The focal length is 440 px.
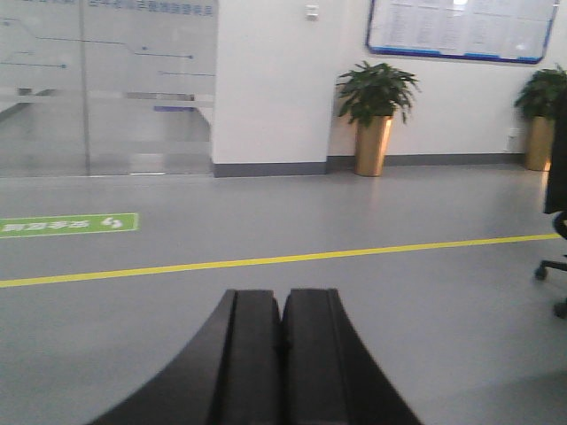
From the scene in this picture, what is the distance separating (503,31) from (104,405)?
4210 mm

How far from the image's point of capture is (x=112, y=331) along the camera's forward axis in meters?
1.56

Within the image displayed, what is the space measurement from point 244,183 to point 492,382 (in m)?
2.21

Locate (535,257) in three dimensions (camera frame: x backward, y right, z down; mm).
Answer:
(-2312, 1365, 334)

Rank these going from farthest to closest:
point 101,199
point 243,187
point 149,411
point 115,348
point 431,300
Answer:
point 243,187
point 101,199
point 431,300
point 115,348
point 149,411

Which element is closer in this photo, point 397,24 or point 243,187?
point 243,187

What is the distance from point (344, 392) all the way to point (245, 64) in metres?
3.28

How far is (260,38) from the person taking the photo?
3.17 m

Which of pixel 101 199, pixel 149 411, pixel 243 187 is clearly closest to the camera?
pixel 149 411

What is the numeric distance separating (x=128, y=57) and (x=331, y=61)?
1.49 metres

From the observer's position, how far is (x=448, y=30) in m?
3.77

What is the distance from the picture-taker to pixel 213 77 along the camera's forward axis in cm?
311.5

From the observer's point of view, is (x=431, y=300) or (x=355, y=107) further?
(x=355, y=107)

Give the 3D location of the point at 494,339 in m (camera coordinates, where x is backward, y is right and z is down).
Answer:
(-1.609, 0.801, 0.535)

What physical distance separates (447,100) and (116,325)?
3.50 metres

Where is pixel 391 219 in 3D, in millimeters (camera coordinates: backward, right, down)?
(-2762, 728, 160)

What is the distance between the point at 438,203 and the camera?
3.10m

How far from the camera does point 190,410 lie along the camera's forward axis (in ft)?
0.28

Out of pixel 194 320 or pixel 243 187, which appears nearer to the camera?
pixel 194 320

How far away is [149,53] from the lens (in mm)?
2965

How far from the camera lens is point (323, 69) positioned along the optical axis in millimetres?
3375

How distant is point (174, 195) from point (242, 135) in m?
0.75

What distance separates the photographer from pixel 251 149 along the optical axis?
342.7cm
